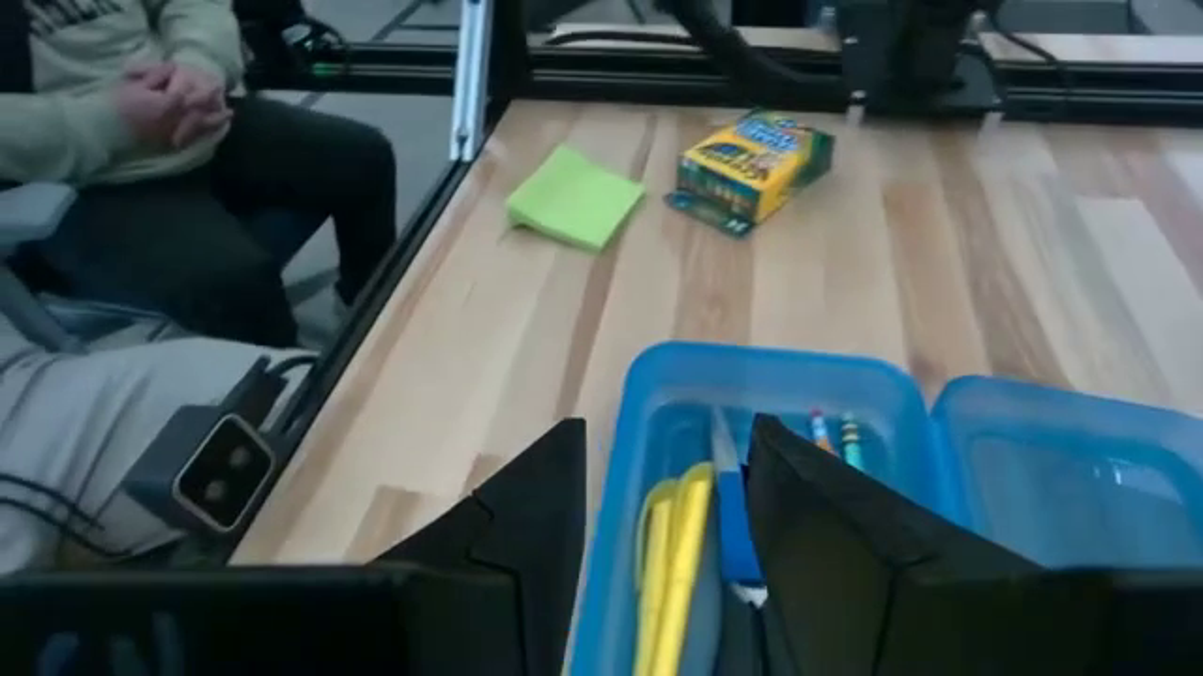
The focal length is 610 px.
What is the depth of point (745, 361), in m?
0.306
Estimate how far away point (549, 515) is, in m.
0.071
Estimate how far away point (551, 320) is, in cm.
37.9
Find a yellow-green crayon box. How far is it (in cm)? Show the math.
Position in the image: (762, 158)
Opposite edges: (690, 213), (801, 126)
Size in pixels = sqrt((801 - 690)^2 + (213 - 126)^2) = 141 px
Real size: about 10.9 cm
Distance from the camera = focal length * real size / size in pixels = 610 * 10.9 / 141 = 47.2 cm
